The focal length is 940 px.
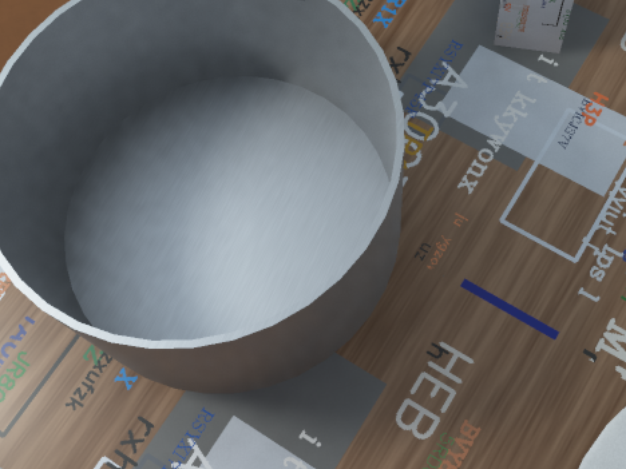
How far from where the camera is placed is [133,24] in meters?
0.427

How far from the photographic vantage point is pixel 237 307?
43.8 cm

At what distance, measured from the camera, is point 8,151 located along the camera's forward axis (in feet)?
1.314

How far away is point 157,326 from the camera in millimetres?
439

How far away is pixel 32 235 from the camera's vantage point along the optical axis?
417mm

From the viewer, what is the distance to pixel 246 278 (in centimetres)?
44.3

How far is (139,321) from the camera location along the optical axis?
0.441 m

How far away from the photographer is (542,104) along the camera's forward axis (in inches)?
18.29

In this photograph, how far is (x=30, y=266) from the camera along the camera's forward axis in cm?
39.2
